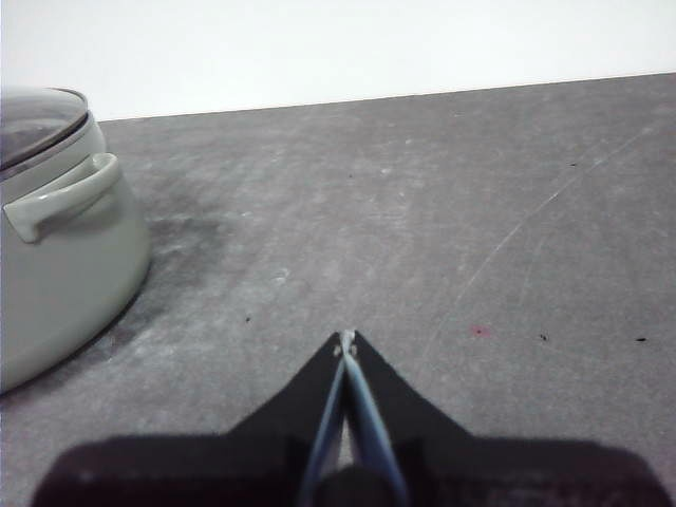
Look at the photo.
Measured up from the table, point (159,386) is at 0.0cm.
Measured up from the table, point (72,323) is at 3.7cm.
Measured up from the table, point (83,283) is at 5.6cm.
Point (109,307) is 2.8cm above the table.
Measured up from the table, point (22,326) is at 5.4cm.
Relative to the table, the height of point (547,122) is 0.0cm.
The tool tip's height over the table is 12.0cm.
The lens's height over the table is 21.4cm.
